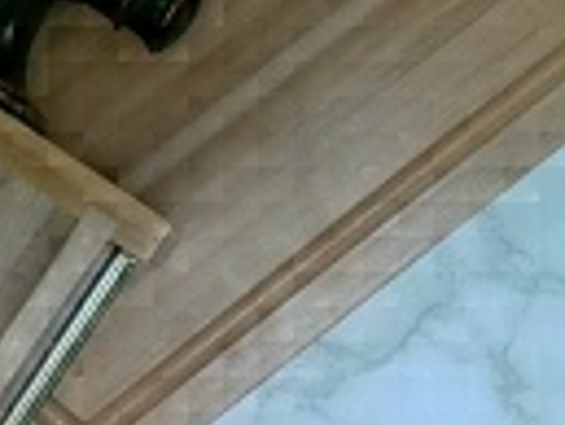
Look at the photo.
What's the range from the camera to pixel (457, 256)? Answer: 0.444 m
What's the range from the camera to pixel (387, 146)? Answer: 0.439 m
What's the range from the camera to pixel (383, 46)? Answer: 0.439 m
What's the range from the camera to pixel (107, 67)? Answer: 0.434 m
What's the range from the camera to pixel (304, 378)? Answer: 0.442 m
